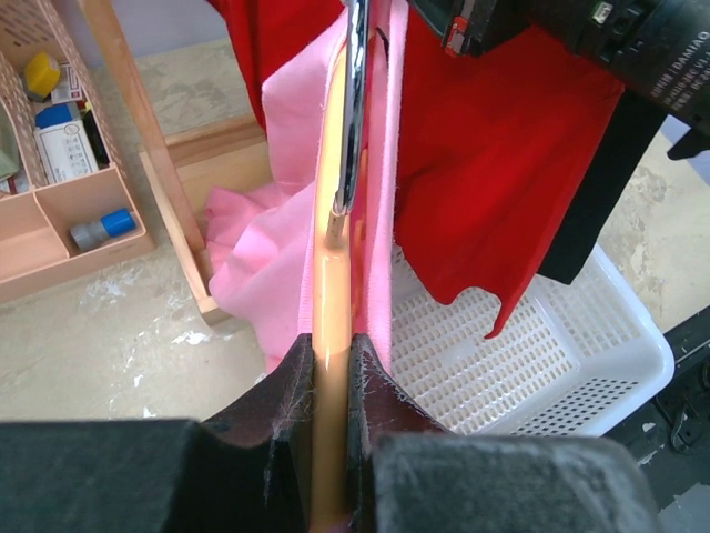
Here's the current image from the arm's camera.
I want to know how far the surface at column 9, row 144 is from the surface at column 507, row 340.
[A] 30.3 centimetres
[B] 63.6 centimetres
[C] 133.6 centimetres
B

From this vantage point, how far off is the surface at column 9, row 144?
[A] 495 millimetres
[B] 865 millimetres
A

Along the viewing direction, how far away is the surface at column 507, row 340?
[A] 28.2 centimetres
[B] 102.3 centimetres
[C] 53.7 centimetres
C

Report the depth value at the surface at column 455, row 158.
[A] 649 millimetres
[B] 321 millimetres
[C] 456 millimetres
B

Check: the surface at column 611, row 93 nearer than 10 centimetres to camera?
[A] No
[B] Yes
A

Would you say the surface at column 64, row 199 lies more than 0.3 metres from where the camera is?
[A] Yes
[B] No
A

